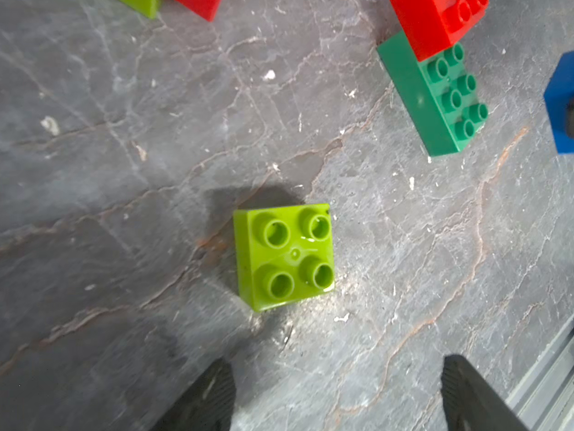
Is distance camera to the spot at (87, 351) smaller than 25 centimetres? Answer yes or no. Yes
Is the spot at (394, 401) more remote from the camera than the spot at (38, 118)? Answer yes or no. Yes
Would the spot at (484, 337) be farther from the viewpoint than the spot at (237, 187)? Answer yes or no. Yes
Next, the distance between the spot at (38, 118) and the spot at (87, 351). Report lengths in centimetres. The spot at (87, 351) lies at a distance from the spot at (38, 118) of about 6.5 centimetres.
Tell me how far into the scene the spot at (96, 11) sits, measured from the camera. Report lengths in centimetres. The distance between the lens and the spot at (96, 11) is 10.2 centimetres.
